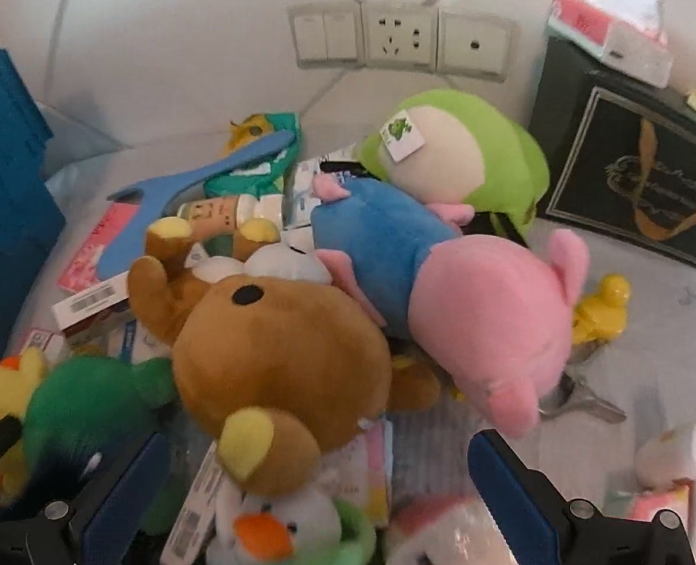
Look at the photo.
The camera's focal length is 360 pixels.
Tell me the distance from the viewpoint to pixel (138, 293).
183 millimeters

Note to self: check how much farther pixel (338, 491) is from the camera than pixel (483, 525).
63 millimeters

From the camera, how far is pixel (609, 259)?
319 millimeters

